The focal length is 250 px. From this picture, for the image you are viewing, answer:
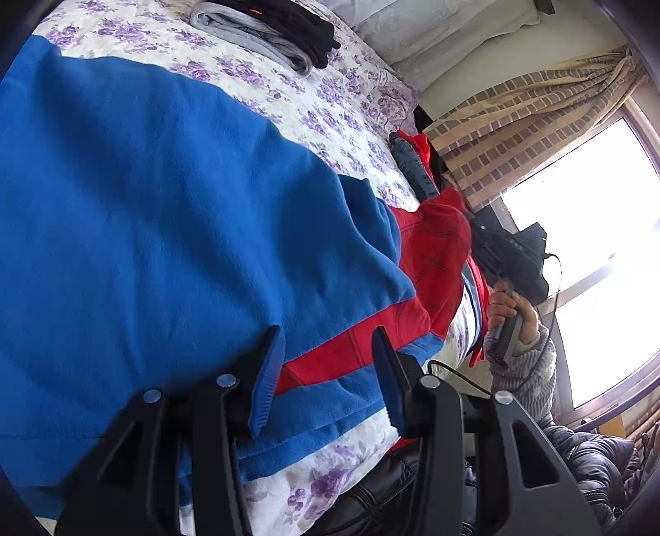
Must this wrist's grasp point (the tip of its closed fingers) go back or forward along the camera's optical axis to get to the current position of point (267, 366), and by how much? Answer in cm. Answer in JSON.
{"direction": "back", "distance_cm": 4.4}

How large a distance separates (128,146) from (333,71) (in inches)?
26.68

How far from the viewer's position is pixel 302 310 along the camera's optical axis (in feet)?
0.402

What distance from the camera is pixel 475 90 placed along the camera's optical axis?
0.732 meters

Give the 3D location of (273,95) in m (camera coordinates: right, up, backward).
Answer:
(-0.062, 0.199, -0.233)

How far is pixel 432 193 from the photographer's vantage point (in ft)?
1.621

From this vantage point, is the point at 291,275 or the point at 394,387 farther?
the point at 291,275

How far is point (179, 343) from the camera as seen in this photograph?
0.255ft

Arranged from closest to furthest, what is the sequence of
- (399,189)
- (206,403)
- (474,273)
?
(206,403) → (399,189) → (474,273)

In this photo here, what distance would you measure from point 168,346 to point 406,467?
0.837ft

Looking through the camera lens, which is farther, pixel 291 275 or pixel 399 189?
pixel 399 189

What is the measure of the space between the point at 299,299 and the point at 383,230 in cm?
8.9

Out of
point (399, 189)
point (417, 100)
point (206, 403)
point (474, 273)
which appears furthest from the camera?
point (417, 100)

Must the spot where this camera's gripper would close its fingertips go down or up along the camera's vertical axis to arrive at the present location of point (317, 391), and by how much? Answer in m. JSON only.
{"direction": "down", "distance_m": 0.019}

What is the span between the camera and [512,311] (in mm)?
281

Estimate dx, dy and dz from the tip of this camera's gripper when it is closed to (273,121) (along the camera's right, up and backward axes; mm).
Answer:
(-51, 175, -73)

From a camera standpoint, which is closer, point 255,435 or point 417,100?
point 255,435

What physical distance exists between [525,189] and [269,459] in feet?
3.912

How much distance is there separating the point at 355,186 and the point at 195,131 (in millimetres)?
120

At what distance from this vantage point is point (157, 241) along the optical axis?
8.0 cm

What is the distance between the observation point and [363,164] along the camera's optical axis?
342 mm

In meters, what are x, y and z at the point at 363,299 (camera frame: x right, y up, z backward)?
(0.020, -0.017, -0.143)

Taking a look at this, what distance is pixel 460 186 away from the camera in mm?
796

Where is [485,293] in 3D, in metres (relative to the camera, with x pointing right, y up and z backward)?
(0.391, -0.056, -0.542)

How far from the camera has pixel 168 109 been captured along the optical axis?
0.247ft

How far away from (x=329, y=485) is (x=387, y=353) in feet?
0.247

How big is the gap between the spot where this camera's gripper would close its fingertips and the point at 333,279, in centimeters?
3.0
